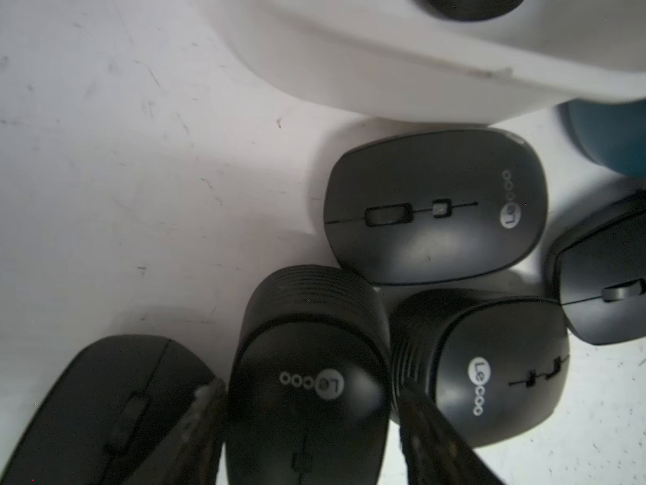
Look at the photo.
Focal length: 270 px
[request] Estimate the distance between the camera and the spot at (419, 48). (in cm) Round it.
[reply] Somewhere near 6 centimeters.
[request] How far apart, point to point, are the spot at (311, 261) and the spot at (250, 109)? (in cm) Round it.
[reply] That's roughly 7 centimeters.
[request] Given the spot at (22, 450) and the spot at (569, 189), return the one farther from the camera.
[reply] Probably the spot at (569, 189).
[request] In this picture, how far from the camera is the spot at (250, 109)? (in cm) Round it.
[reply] Roughly 11 centimeters.
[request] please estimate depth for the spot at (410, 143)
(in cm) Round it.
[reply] Looks like 10 centimeters.
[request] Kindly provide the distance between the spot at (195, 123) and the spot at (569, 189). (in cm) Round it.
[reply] Looks like 19 centimeters.
